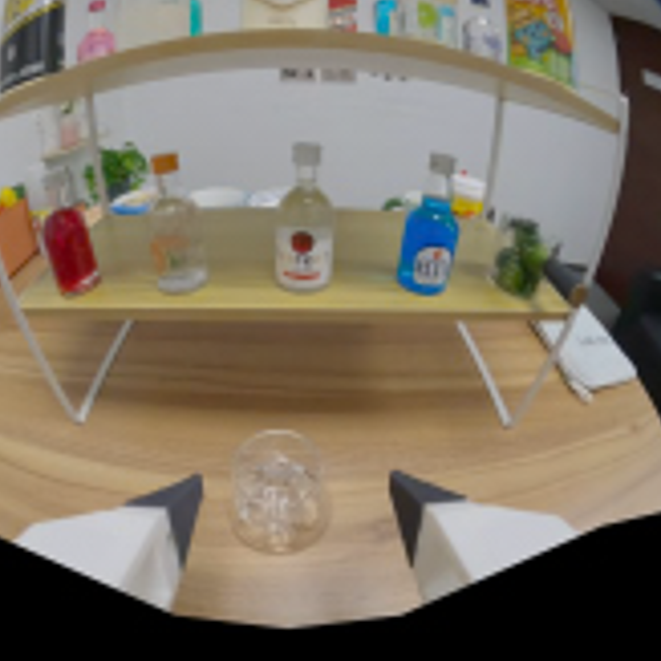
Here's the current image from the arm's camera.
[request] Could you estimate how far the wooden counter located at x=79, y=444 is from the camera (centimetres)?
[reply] Around 28.7 centimetres.
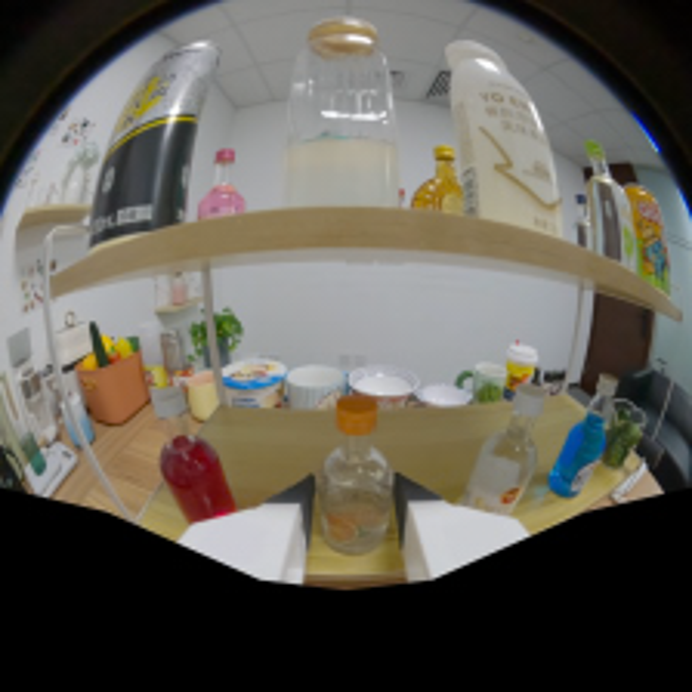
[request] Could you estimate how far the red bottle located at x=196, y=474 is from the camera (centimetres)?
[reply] Around 11.4 centimetres.
